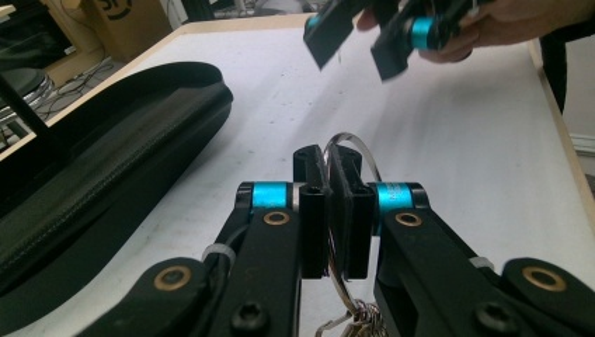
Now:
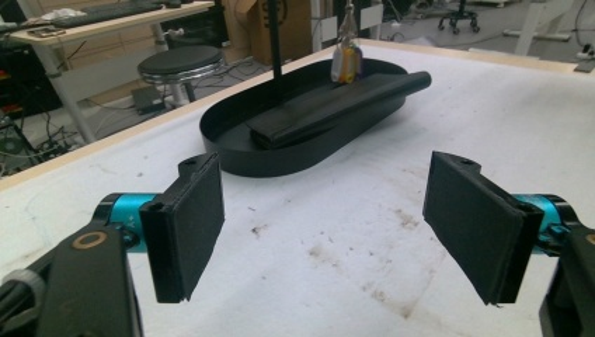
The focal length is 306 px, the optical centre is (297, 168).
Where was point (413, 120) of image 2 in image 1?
[238, 140]
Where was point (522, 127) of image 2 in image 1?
[361, 113]
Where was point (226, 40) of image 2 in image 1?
[68, 45]
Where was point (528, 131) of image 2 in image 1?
[367, 118]
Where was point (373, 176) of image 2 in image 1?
hidden
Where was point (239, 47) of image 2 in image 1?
[89, 49]
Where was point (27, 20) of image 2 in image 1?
out of view
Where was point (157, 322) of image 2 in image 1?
out of view
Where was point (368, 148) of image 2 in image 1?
[178, 210]
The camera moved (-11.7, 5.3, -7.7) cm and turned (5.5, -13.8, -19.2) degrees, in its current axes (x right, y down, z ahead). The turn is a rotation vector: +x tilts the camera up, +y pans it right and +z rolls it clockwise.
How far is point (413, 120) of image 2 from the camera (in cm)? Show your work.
Same point in image 1: (238, 140)
Lens distortion: small
Without the rotation = (238, 140) rotated by (-5.5, 13.8, 19.2) degrees = (319, 164)
Disparity in x = 319 - 413 = -94 px
Pixels from centre = 319 - 297 = 22 px
Depth = (focal length × move right - pixels from centre × move ahead) / disparity = (306 × (-11.7) - 22 × (-7.7)) / (-94) = (-3580.2 - (-169.4)) / (-94) = -3410.8 / (-94) = 36.3 cm
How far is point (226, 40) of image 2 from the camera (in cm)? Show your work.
Same point in image 1: (68, 45)
Lens distortion: small
Without the rotation = (68, 45) rotated by (-5.5, 13.8, 19.2) degrees = (210, 43)
Disparity in x = 210 - 226 = -16 px
Pixels from centre = 210 - 297 = -87 px
Depth = (focal length × move right - pixels from centre × move ahead) / disparity = (306 × (-11.7) - (-87) × (-7.7)) / (-16) = (-3580.2 - 669.9) / (-16) = -4250.1 / (-16) = 265.6 cm
